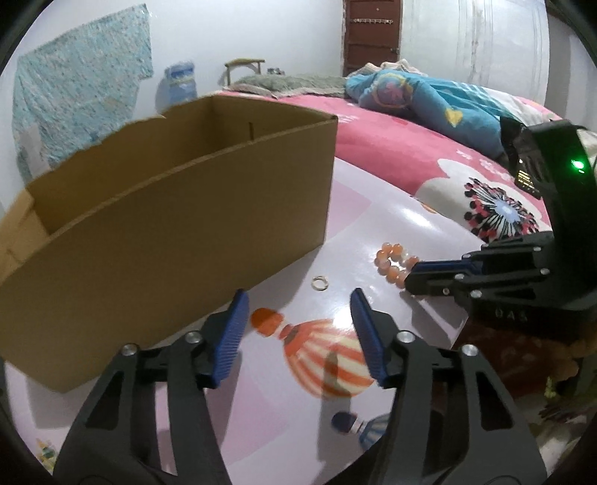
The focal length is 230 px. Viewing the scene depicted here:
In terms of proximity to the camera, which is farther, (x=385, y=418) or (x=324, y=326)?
(x=324, y=326)

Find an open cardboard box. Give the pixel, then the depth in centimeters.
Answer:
[179, 209], 9.3 centimeters

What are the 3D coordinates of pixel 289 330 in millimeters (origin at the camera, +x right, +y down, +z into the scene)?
(-7, 65, 150)

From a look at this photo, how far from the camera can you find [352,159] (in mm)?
308

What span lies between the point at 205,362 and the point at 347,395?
0.098 metres

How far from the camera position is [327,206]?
0.585 feet

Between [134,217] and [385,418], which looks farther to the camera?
[385,418]

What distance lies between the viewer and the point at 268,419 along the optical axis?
0.105 meters

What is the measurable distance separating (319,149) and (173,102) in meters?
1.864

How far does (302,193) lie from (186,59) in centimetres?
204.4

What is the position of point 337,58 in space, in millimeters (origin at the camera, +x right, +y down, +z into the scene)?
(469, -2247, 2208)

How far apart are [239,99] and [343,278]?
0.663 ft

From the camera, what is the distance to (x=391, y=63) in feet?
2.427

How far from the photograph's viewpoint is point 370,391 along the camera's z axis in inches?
4.59

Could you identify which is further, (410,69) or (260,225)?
(410,69)

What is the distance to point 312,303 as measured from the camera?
166 mm

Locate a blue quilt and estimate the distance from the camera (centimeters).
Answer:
(429, 101), 42.3 centimeters

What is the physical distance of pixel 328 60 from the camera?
2.154m

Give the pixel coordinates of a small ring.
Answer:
[320,282]

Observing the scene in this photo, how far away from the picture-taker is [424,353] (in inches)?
2.47
